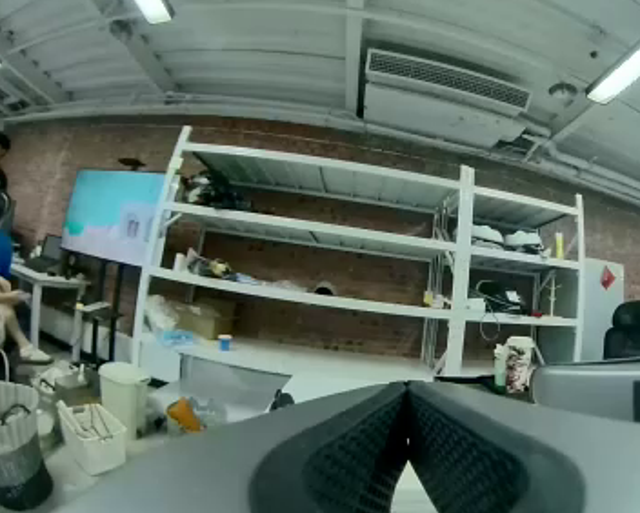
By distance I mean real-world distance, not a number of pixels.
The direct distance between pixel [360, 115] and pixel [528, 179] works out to one hundred seventy-five centimetres.
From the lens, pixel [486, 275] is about two hundred centimetres away.
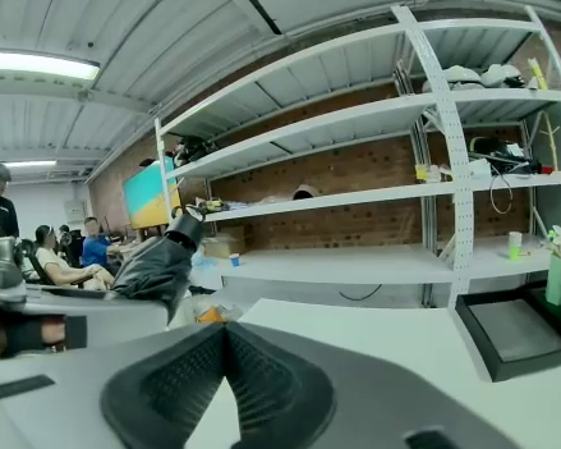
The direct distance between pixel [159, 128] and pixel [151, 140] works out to one hundred twenty-eight centimetres.
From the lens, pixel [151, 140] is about two hundred twenty-nine centimetres away.
